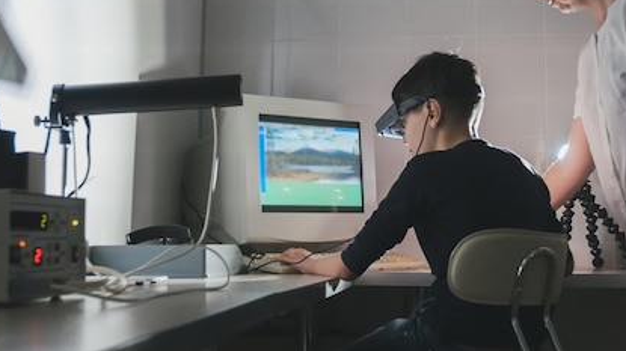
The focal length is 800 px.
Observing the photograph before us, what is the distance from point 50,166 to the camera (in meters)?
1.66

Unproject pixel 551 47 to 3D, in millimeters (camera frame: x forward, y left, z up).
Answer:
(2741, -822, 442)

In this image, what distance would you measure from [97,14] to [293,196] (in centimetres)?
74

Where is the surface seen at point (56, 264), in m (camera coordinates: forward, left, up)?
(1.03, 0.33, -0.11)

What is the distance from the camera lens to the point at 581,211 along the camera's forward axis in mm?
2637

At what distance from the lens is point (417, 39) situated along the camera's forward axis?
110 inches

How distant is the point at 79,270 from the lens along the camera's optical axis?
3.64 feet

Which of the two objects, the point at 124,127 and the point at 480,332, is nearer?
the point at 480,332

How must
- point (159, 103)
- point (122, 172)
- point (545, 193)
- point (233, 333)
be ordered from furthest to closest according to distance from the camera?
point (122, 172), point (545, 193), point (159, 103), point (233, 333)

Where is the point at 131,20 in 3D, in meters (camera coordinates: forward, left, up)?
(2.17, 0.49, 0.42)

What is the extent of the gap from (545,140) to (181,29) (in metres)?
1.27

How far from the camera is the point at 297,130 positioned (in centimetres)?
235

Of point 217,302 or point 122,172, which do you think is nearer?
point 217,302

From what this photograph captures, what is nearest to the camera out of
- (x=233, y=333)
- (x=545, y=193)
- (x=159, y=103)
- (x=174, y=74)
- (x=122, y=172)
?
(x=233, y=333)

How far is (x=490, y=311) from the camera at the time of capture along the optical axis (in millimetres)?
1582

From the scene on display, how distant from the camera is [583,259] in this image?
8.67 feet

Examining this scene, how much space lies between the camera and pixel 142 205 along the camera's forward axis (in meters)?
2.20

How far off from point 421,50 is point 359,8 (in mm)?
268

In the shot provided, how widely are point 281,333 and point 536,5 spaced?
1.43 metres

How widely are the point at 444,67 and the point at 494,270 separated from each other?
50cm

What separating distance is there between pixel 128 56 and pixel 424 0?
3.77 feet

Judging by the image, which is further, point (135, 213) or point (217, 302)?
point (135, 213)

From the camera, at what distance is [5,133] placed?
1.09m
